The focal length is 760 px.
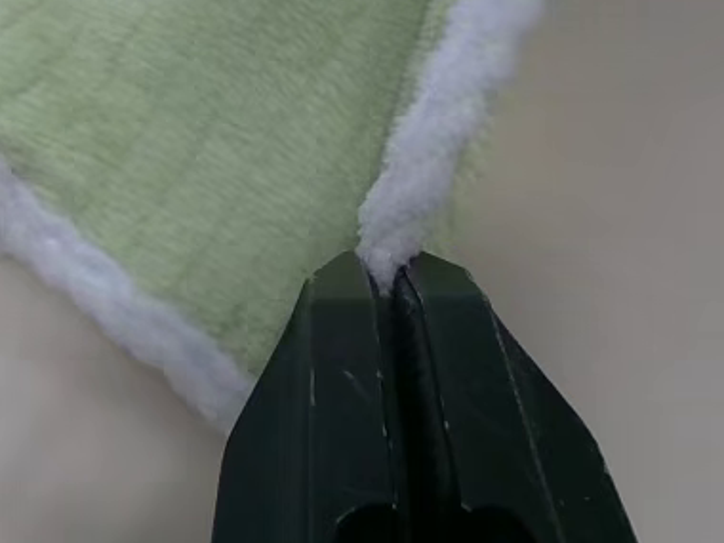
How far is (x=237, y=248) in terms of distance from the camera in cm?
10.8

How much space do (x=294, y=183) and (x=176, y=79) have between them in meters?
0.03

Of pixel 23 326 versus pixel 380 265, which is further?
pixel 23 326

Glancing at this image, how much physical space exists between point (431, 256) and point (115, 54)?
0.232 ft

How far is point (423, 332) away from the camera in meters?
0.07

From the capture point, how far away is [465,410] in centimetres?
6.7

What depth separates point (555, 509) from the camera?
61mm

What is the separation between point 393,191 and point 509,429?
3.6 cm

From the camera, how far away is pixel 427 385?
0.230 ft

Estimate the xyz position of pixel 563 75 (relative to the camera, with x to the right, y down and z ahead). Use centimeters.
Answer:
(2.6, -2.5, 9.6)

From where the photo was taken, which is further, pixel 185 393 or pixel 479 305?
pixel 185 393

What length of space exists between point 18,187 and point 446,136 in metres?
0.07

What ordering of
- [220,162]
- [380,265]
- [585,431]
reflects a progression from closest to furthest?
1. [585,431]
2. [380,265]
3. [220,162]

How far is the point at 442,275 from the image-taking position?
0.288ft

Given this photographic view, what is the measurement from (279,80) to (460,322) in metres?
0.06

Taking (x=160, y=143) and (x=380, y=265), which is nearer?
(x=380, y=265)

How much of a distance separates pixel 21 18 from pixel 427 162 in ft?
0.29

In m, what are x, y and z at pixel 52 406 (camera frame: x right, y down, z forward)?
(-0.051, 0.022, 0.122)

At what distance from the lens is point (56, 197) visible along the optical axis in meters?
0.12

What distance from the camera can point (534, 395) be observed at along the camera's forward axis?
0.230 feet

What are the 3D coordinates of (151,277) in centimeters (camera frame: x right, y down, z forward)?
(-3.1, 0.1, 11.1)

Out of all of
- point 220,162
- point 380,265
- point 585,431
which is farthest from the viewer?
point 220,162

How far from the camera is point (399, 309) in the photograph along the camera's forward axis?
85 millimetres
